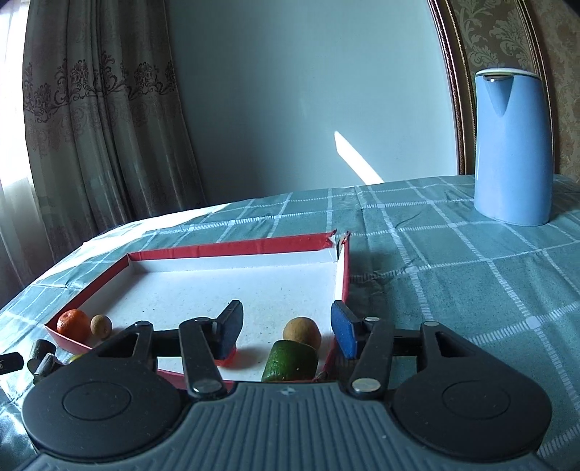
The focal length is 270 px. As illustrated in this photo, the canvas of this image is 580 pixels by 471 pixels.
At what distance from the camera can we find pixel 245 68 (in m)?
1.024

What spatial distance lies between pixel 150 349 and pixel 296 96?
1.125 meters

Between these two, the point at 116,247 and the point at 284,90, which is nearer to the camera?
the point at 116,247

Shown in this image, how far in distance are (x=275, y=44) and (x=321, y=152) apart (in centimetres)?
52.5

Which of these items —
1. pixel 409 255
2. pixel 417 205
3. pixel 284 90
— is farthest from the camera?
pixel 284 90

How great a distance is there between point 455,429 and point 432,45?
1097mm

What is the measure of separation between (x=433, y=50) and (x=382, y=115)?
343 mm

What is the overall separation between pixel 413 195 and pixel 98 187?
1.020 metres

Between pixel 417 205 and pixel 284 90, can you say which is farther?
pixel 284 90

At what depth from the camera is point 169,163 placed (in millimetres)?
1191

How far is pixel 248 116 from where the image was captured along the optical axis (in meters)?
1.121

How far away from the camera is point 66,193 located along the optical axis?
775 mm

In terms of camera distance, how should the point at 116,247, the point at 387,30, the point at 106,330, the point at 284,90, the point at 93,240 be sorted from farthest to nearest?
the point at 284,90 → the point at 387,30 → the point at 93,240 → the point at 116,247 → the point at 106,330

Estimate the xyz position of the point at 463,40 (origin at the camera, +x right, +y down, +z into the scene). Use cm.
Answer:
(58.6, -66.6, 56.4)

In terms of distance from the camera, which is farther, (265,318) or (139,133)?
(139,133)

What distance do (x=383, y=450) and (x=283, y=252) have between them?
0.914ft

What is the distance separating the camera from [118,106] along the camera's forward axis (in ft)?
2.820

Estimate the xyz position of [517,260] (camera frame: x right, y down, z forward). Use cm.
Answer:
(25.2, 2.1, 21.7)

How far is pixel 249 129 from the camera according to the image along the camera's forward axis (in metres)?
1.148

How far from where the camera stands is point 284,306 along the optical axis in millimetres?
249

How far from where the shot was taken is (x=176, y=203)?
49.26 inches

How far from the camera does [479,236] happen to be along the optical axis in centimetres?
28.7

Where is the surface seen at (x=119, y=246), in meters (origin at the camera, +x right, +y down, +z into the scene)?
(-0.374, 0.012, 0.522)
